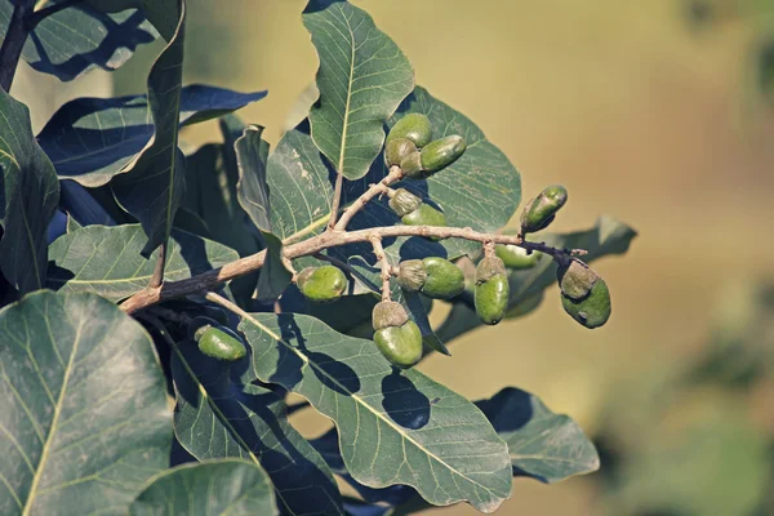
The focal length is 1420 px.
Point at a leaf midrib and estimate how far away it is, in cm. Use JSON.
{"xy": [364, 403], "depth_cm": 62.7}
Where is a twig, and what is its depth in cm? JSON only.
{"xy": [311, 249], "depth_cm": 58.7}
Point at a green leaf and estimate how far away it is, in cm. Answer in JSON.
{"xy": [382, 412], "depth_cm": 62.5}
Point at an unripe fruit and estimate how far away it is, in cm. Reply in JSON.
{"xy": [492, 290], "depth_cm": 57.6}
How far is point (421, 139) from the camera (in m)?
0.602
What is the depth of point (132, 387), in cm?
52.7
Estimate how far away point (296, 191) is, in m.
0.660
